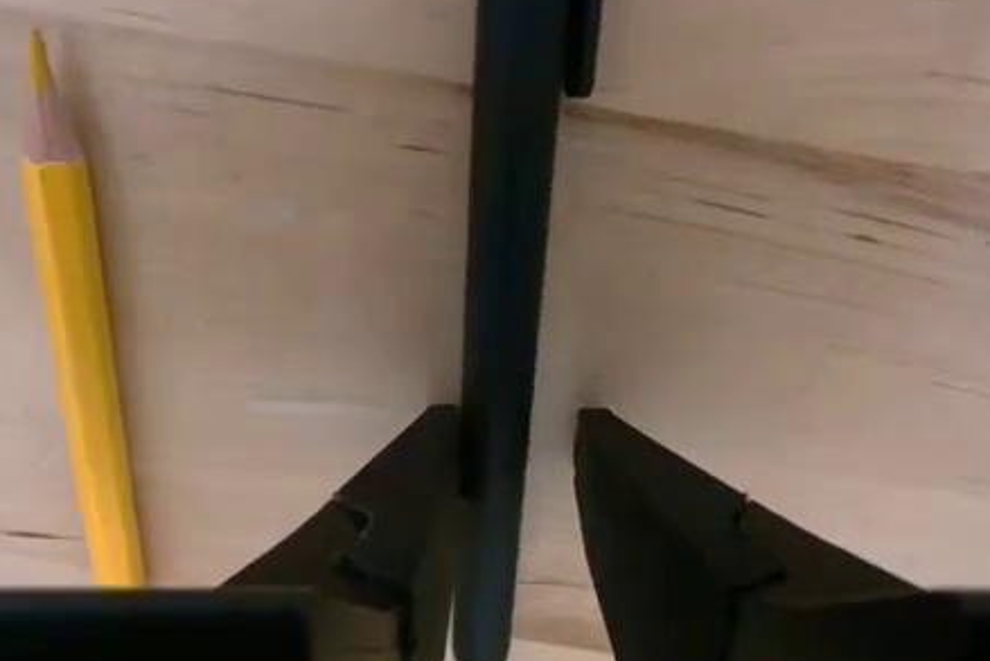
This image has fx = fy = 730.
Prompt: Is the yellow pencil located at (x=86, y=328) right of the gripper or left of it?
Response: Left

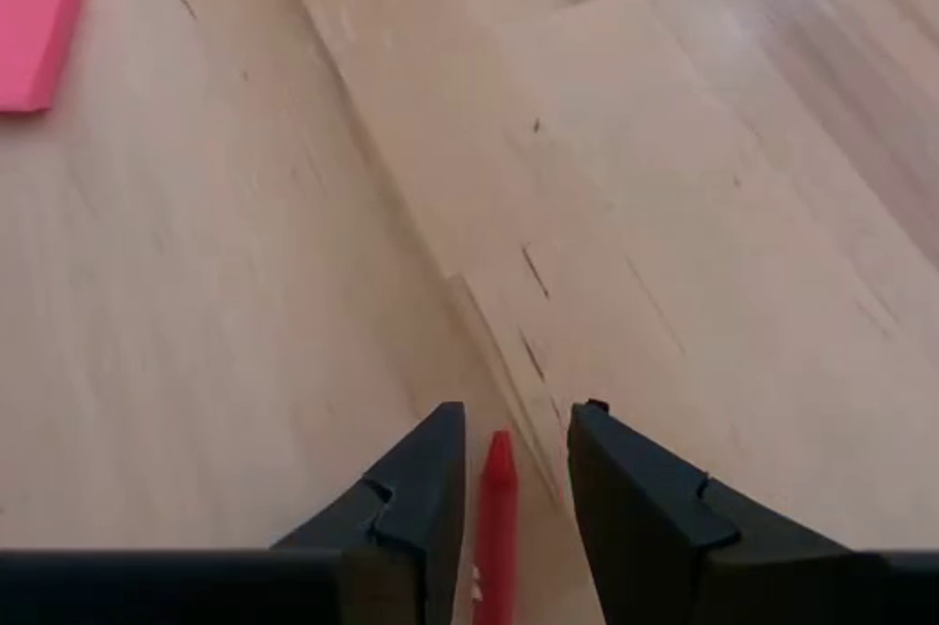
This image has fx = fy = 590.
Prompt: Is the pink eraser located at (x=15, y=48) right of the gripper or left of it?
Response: Left

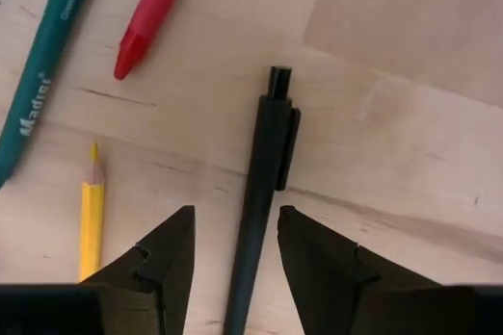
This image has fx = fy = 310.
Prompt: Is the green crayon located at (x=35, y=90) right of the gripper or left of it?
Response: Left

